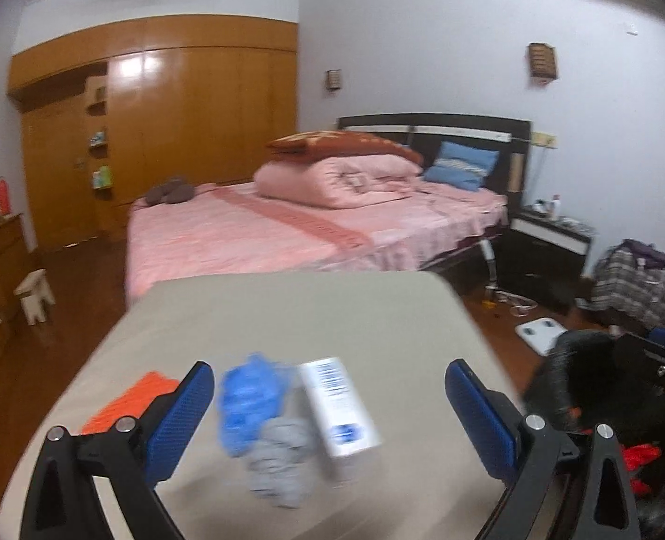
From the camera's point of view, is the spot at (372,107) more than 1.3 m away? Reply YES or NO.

YES

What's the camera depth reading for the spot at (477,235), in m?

1.36 m

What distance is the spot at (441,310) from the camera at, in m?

0.43 m

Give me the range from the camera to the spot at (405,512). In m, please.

0.16 m

